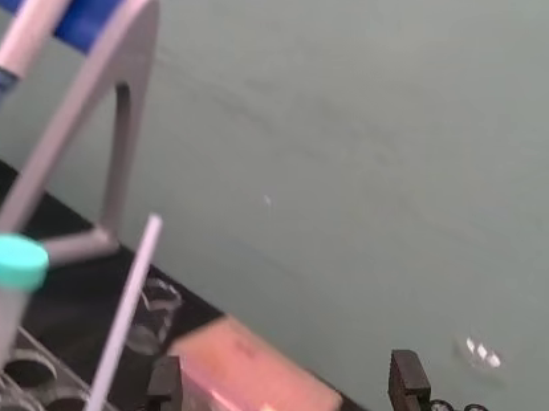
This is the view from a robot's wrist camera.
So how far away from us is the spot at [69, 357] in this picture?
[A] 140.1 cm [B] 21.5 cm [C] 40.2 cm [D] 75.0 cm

[C]

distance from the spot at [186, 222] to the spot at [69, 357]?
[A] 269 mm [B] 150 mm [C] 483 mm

[C]

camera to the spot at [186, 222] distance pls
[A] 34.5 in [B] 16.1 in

[A]

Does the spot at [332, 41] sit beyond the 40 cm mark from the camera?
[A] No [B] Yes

[B]

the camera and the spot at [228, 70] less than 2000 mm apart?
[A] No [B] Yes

[B]

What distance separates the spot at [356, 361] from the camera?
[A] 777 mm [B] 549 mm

[A]

